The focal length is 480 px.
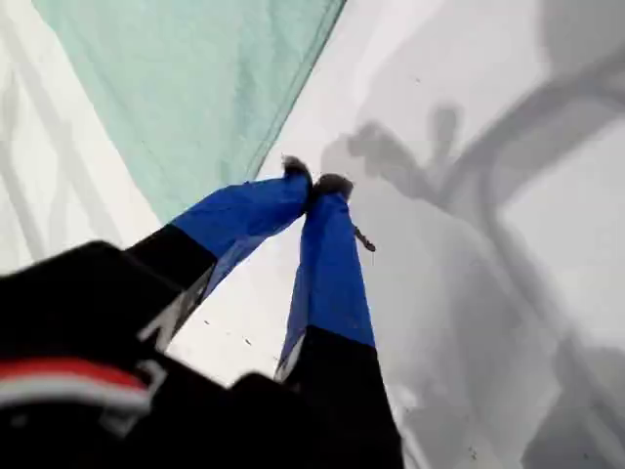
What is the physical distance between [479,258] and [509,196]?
0.077ft

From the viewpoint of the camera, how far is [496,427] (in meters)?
0.173

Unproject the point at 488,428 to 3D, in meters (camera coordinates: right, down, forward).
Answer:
(0.065, 0.070, 0.175)

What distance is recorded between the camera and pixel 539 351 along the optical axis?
15.6cm

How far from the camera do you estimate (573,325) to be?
0.147 m

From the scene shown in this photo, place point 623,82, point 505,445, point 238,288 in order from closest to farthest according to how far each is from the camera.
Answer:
point 623,82
point 505,445
point 238,288

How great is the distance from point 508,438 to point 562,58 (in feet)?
0.414

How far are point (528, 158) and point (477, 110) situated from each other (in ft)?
0.071

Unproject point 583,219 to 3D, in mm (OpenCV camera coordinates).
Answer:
(79, -4, 139)

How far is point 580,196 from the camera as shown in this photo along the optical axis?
0.452 feet

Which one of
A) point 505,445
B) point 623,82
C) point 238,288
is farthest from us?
point 238,288

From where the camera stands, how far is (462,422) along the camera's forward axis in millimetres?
181

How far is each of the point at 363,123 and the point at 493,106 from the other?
4.8cm

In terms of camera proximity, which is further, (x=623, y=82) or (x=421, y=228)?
(x=421, y=228)

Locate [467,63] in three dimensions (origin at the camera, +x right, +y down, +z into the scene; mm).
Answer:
(49, -53, 149)

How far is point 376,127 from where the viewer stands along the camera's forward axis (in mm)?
176

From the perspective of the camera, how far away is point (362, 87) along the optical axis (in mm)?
177

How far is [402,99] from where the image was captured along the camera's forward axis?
0.547 feet

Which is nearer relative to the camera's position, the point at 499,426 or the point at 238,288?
the point at 499,426

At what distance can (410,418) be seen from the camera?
197 mm

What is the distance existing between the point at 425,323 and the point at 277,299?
7.7 cm

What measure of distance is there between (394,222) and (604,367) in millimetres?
80

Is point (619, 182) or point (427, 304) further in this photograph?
point (427, 304)
